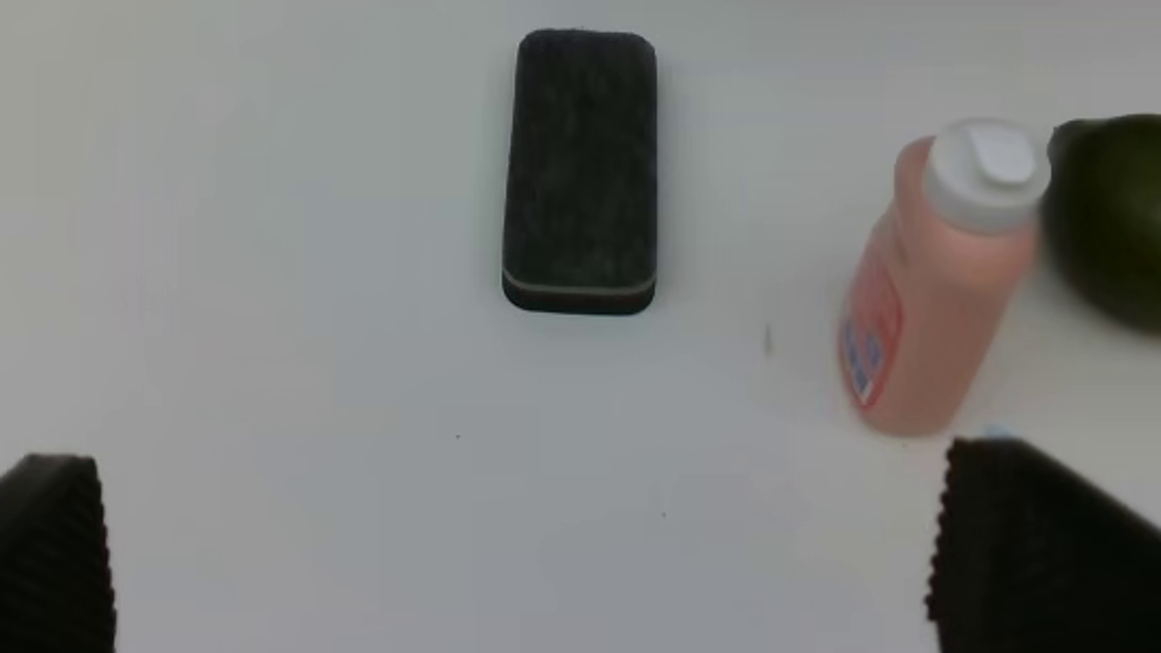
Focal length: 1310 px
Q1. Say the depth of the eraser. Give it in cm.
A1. 44.0 cm, roughly.

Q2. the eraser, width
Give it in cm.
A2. About 4.9 cm, judging by the image.

